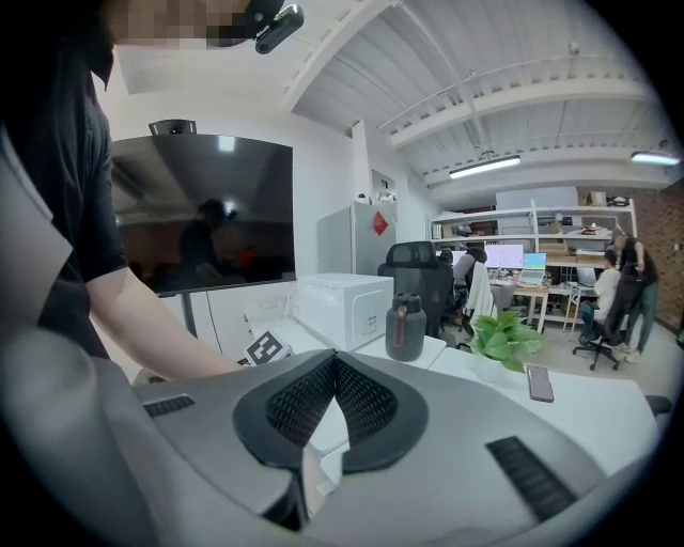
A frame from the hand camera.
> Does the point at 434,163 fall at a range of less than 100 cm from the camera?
No.
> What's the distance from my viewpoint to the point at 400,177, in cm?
194.9
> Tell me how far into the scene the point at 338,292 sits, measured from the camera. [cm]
53.4
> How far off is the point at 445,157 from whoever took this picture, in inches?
83.3
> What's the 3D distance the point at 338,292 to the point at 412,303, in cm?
24.0
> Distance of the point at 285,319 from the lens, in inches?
35.9
